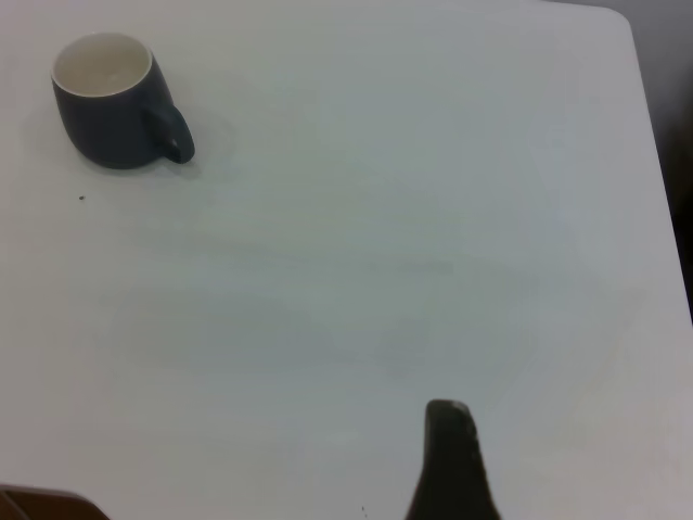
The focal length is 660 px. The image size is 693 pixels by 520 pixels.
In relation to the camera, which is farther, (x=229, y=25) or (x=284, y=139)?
(x=229, y=25)

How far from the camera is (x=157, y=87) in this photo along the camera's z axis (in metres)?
0.550

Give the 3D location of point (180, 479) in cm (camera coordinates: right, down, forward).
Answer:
(-11.5, 15.2, 45.8)

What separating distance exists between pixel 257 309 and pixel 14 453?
198 mm

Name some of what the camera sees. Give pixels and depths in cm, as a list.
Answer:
- grey cup [113,121]: 53.9 cm

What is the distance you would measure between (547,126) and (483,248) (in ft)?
0.529

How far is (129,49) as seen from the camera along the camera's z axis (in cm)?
55.5

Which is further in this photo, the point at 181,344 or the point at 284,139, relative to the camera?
the point at 284,139

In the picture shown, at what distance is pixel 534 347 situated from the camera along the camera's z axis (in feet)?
1.706

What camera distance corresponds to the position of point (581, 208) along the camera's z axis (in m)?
0.594

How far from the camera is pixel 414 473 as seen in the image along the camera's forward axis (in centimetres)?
46.5

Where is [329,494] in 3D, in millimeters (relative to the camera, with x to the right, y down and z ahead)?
(-12, 162, 455)

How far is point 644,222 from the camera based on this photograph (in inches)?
23.18

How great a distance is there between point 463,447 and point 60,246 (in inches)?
20.43

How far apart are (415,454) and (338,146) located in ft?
0.967

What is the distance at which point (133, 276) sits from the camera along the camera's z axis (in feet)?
1.775

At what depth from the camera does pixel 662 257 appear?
0.569 meters

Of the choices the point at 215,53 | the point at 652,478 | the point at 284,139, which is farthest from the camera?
the point at 215,53
